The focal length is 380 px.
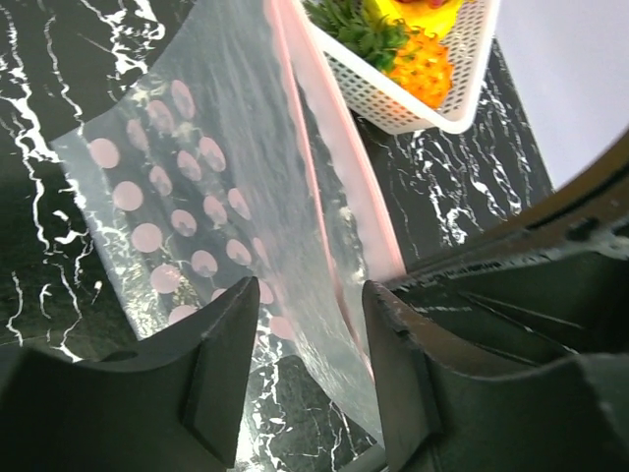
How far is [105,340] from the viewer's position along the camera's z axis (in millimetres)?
326

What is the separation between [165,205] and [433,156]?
36.7cm

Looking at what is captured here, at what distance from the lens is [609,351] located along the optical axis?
0.379 ft

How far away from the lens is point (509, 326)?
0.434 feet

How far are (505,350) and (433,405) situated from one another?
9.2 centimetres

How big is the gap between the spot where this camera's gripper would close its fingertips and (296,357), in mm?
269

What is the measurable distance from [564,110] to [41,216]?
30.49 inches

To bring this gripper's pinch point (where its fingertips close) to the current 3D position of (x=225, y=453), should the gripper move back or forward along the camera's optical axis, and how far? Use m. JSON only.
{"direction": "back", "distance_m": 0.048}

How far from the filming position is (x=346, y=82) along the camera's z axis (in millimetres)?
426

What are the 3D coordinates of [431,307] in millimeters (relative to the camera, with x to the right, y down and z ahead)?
(43, 25, 142)

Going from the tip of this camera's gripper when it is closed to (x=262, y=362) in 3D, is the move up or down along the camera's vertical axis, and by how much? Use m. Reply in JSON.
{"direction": "down", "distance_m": 0.103}

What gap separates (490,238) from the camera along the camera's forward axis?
0.134 metres

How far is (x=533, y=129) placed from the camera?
2.183 ft

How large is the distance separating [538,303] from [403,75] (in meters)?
0.351

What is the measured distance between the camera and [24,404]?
0.113ft

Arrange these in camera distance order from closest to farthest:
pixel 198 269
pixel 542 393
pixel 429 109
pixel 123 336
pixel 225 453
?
pixel 542 393 < pixel 225 453 < pixel 123 336 < pixel 198 269 < pixel 429 109

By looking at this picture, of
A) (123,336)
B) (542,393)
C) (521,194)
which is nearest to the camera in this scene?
(542,393)

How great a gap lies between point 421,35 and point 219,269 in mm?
330

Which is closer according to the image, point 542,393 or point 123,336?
point 542,393

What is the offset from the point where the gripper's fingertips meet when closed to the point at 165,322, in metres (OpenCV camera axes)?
(-0.136, 0.056, 0.200)

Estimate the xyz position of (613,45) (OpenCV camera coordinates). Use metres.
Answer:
(0.459, -0.298, 0.585)

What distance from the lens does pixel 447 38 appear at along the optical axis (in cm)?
52.4

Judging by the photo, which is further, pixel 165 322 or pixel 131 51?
pixel 131 51

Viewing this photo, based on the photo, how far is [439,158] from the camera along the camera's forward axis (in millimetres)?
547

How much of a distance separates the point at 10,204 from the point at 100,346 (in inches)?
5.50

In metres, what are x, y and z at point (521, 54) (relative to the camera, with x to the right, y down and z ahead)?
(0.373, -0.335, 0.687)

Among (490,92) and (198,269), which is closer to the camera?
(198,269)
